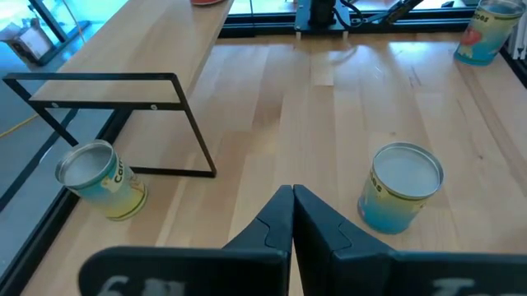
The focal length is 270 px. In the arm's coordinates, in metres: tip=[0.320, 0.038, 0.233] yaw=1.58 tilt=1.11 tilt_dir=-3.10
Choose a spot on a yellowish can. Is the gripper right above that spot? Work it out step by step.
Yellowish can: at (100, 181)
Spot straight below the gripper: below the image
Offset right in the image ~ -0.214 m
Offset up in the image ~ 0.124 m
Image right, in the arm's axes = (cos(yaw), sin(yaw)) = (cos(1.58), sin(1.58)) = (-0.009, 1.000)
Image up, in the arm's axes = (-sin(yaw), cos(yaw)) = (-1.000, -0.009)
Move = offset right * image right + offset up * image up = -0.214 * (-0.009, 1.000) + 0.124 * (-1.000, -0.009) = (-0.122, -0.215) m
Goal = tip + move = (0.320, 0.038) + (-0.122, -0.215) = (0.198, -0.177) m
Distance to move = sqrt((-0.122)**2 + (-0.215)**2) = 0.247 m
Lined up (within 0.02 m)? 0.247 >= 0.02, so no
